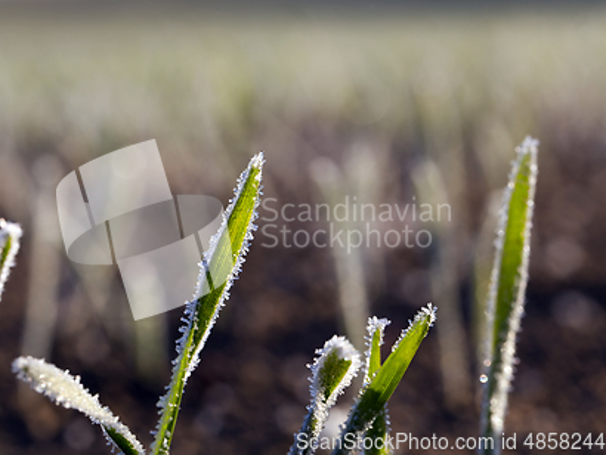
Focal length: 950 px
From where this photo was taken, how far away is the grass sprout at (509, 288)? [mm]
Somewhere near 151 millimeters.
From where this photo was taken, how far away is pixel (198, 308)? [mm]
Somewhere near 151 millimeters.
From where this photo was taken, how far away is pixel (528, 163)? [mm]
Somewhere near 148 millimeters.
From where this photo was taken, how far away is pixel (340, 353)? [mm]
Somewhere near 146 millimeters.
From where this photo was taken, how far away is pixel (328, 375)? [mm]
Somewhere near 150 millimeters.
